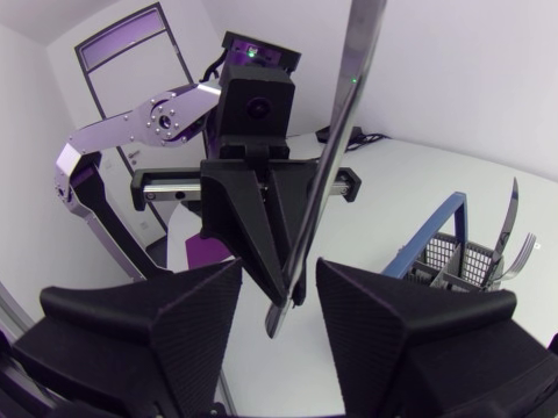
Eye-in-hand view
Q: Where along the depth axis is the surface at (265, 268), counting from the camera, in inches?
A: Approx. 4.8 in.
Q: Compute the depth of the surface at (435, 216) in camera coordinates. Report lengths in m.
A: Approx. 0.247 m.
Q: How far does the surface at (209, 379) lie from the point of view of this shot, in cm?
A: Approx. 8.7 cm.
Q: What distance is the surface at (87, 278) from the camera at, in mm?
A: Approx. 1478 mm.
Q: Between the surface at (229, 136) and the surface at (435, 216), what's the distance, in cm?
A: Approx. 22.1 cm.
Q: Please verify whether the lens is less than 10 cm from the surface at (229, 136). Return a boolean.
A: False
